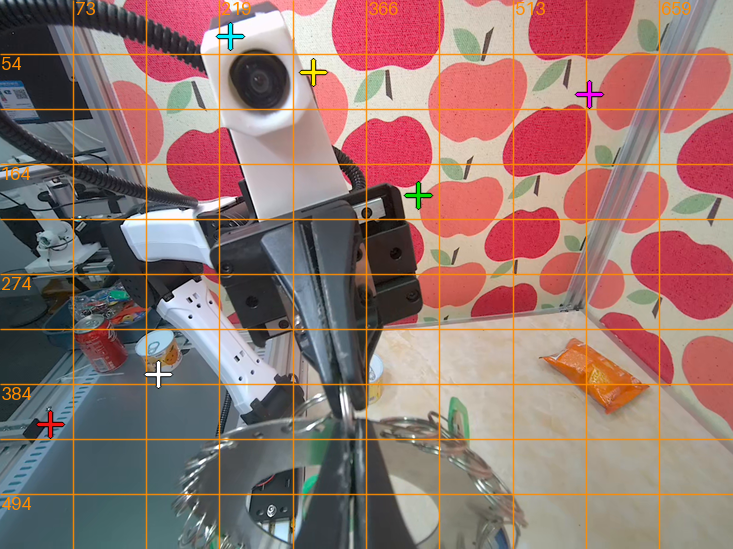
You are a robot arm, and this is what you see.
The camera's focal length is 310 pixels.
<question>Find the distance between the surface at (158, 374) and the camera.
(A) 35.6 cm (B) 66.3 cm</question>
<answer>B</answer>
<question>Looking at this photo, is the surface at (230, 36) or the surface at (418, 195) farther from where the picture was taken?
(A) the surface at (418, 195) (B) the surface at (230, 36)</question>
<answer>A</answer>
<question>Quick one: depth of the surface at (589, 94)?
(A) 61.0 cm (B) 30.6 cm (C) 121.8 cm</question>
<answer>A</answer>
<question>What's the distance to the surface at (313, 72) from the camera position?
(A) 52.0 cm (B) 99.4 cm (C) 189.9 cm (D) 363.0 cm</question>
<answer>A</answer>
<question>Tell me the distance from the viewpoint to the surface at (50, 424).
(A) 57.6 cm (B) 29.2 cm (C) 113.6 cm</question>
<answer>A</answer>
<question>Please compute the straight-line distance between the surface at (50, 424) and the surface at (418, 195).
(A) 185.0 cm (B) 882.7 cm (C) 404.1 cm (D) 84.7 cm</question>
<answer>D</answer>
